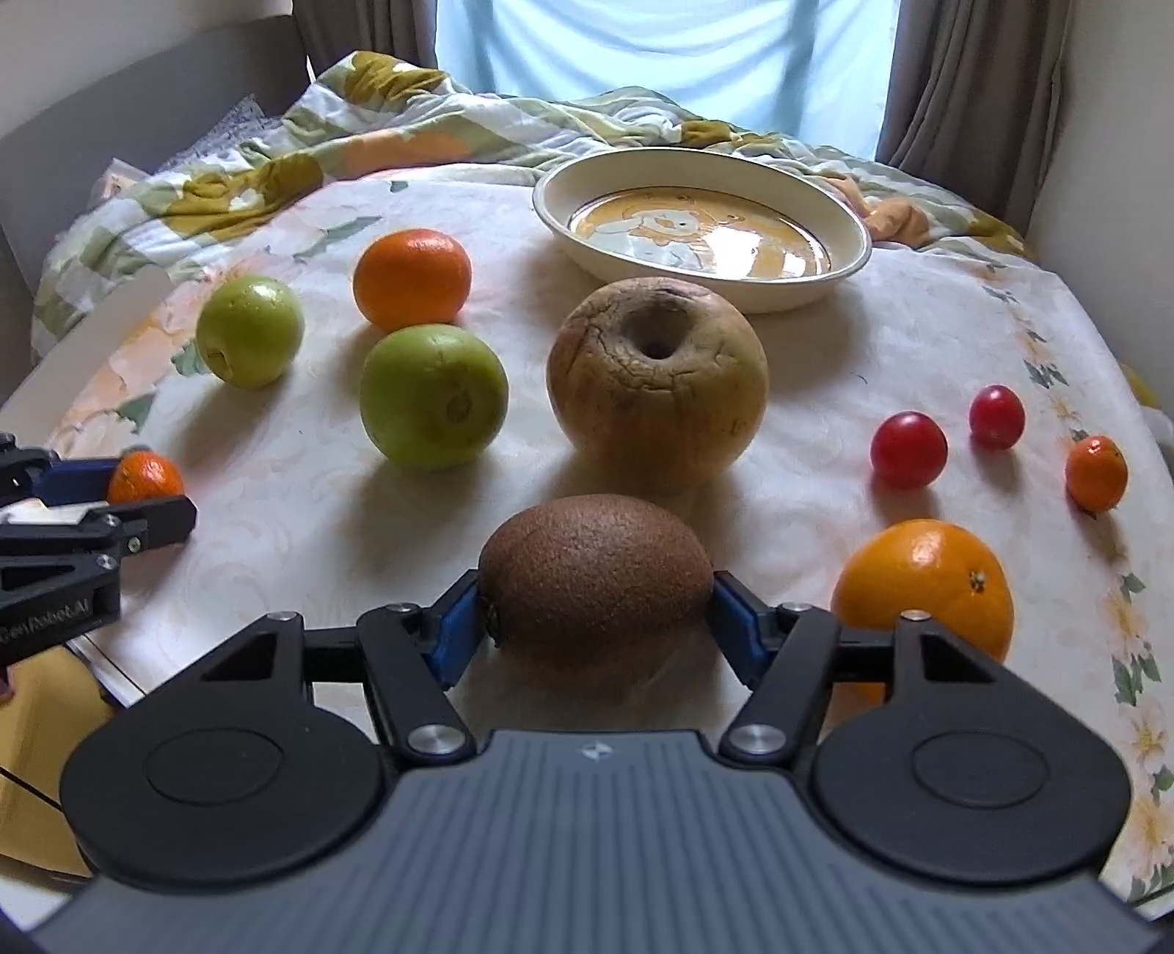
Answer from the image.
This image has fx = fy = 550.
If the two objects were actually the same size, which would look bigger in the image, the tiny tangerine at [144, 475] or the large orange at [413, 276]?
=> the tiny tangerine
To slide the large orange at [413, 276] away from the tiny tangerine at [144, 475], which way do I push it, left or right, from the camera's view?
=> right
If the brown kiwi at [593, 584] gets picked up only if it is not closer to the camera than the large orange at [413, 276], does the brown kiwi at [593, 584] get picked up?
=> no
Which would survive longer if the image were gradually cropped from the right: the large orange at [413, 276] or the tiny tangerine at [144, 475]?
=> the tiny tangerine
